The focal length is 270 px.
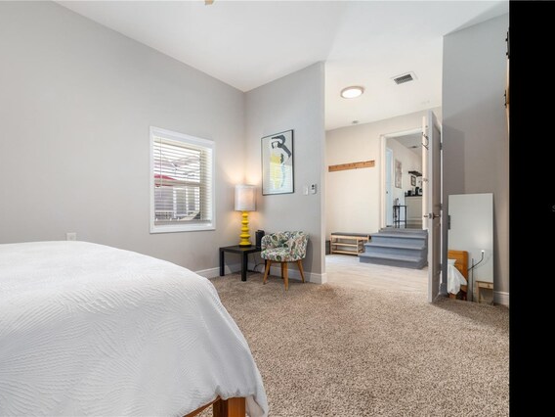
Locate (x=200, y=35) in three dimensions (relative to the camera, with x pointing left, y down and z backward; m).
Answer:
(0.78, -1.75, -2.75)

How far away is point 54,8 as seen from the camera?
229cm

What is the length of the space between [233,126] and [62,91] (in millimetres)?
1953

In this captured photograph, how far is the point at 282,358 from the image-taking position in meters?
1.56

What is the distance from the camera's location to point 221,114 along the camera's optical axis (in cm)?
367

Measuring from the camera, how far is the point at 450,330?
193 cm

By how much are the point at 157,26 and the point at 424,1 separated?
243 centimetres

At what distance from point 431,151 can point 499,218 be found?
2.87ft

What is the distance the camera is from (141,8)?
94.0 inches

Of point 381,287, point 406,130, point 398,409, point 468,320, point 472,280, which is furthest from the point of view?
point 406,130

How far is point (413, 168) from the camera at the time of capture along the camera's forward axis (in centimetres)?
832

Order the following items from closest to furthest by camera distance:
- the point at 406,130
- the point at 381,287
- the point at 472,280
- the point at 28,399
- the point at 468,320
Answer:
1. the point at 28,399
2. the point at 468,320
3. the point at 472,280
4. the point at 381,287
5. the point at 406,130

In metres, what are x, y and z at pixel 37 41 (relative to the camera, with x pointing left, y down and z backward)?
(1.96, -1.36, -2.20)

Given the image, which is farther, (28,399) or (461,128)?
(461,128)

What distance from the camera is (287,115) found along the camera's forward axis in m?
3.54

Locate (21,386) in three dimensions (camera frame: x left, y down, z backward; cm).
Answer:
(51, 35, -54)

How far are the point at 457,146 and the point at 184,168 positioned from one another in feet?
9.80

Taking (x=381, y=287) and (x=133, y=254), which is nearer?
(x=133, y=254)

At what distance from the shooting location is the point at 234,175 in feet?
12.6

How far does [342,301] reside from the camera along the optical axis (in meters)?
2.54

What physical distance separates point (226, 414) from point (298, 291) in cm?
207

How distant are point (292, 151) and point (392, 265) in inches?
97.5

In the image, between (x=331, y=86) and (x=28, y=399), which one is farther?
(x=331, y=86)
